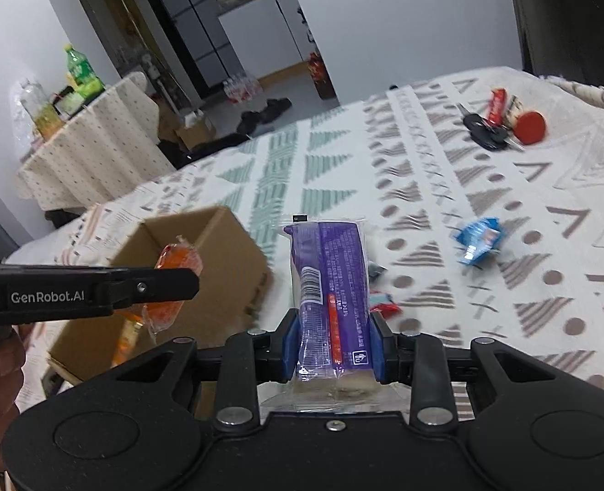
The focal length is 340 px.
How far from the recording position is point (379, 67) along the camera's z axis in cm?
137.3

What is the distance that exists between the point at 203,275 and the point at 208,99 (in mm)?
3380

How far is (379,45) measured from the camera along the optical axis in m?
1.288

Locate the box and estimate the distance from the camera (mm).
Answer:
(230, 263), 298 mm

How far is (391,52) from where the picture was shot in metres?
1.306

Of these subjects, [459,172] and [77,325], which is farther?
[459,172]

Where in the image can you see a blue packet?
(482,240)

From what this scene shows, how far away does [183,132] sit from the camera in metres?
2.089

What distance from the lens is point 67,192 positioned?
901 millimetres

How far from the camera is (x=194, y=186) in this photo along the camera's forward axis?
644 mm

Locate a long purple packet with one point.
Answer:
(331, 282)

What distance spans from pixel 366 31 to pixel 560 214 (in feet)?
4.412

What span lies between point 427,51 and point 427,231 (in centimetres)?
134.8

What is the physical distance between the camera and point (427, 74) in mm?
1355

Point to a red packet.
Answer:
(385, 304)

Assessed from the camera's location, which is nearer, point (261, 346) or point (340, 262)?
point (261, 346)

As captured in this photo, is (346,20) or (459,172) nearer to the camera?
(459,172)

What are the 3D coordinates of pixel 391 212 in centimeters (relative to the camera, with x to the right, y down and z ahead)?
(9.6, -3.6, 35.5)

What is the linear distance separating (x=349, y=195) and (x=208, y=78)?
3348mm

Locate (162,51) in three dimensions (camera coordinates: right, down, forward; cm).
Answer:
(-146.1, -193.2, 284.4)

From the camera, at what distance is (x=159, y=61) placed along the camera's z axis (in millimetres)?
2831
